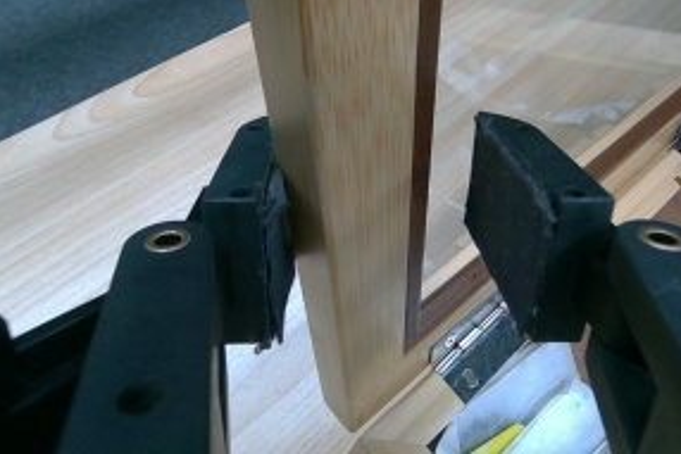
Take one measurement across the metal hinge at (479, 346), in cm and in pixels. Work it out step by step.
Physical size ≈ 1.6 cm
Endpoints: (460, 325), (498, 367)
Apparent size = √((498 − 460)² + (367 − 325)²) = 57 px
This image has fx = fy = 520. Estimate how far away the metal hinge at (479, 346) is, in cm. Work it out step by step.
Depth = focal length × physical size / apparent size = 520 × 1.6 / 57 = 14.6 cm
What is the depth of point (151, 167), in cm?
26.0
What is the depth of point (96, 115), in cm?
27.7
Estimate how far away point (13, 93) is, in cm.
113.7
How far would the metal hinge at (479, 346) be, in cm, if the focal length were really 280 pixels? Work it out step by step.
Depth = focal length × physical size / apparent size = 280 × 1.6 / 57 = 7.9 cm
